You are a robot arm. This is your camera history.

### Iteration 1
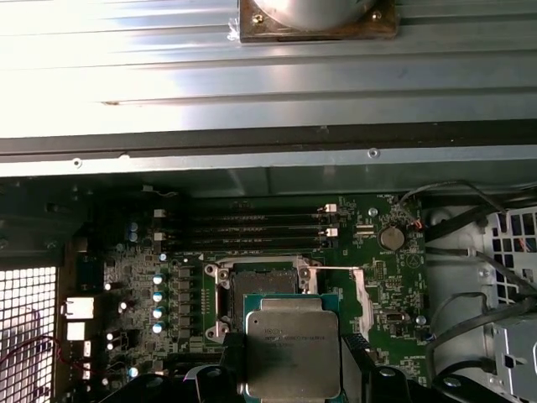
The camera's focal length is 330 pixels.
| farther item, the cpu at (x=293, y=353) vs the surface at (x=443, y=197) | surface at (x=443, y=197) |
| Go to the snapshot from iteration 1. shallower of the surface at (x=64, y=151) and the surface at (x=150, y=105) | surface at (x=64, y=151) |

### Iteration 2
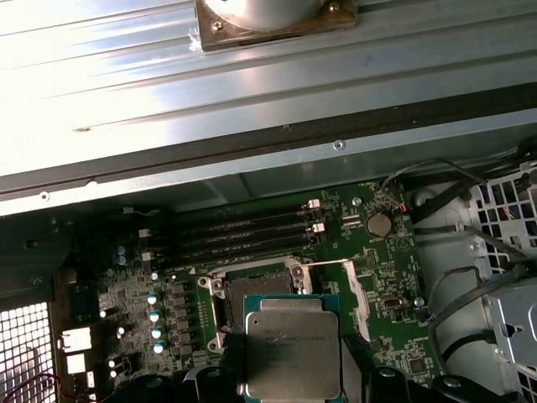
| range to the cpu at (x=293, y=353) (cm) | 15 |
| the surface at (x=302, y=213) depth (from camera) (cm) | 29 |
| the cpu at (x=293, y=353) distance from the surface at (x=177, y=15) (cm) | 34 |

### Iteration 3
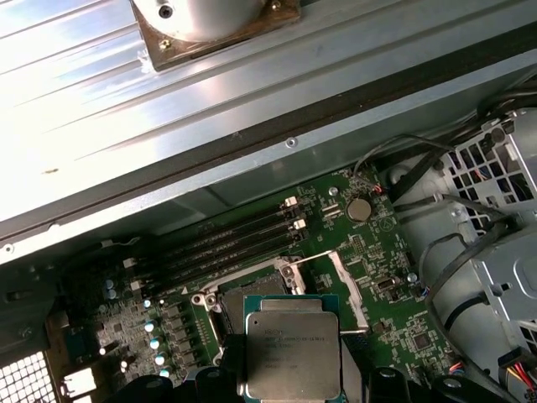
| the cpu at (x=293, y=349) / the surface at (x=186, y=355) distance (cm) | 17 |

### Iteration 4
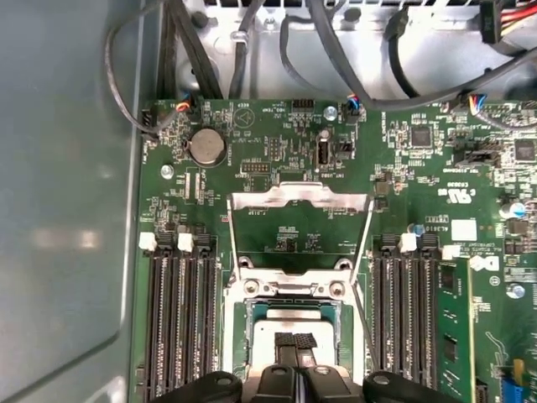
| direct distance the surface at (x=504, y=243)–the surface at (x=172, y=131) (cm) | 20 |
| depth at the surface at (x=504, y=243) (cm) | 18 |
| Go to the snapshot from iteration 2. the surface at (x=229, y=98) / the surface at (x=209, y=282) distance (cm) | 18 |
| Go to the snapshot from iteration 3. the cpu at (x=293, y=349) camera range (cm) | 15 |
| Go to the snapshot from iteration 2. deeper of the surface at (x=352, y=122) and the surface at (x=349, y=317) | surface at (x=349, y=317) |
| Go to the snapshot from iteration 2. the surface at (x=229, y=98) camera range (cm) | 32 |
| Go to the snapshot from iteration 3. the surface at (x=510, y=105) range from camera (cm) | 23 |
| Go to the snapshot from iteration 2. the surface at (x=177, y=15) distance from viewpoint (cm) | 34 |
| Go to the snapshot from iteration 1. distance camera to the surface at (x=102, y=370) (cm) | 28 |
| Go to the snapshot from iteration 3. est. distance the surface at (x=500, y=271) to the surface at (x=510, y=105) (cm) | 11 |
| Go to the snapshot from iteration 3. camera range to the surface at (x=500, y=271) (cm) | 21 |
